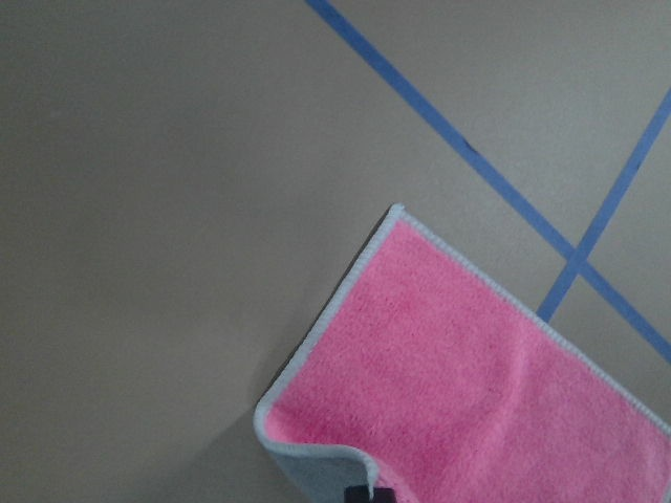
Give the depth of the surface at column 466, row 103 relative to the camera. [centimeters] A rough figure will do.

27 centimeters.

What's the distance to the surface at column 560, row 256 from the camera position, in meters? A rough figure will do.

0.28 meters.

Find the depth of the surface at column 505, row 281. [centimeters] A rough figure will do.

26 centimeters.

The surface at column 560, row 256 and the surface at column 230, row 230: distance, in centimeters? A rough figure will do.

18 centimeters.

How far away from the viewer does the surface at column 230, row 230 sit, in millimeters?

222 millimeters.

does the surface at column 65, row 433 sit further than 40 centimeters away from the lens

No.

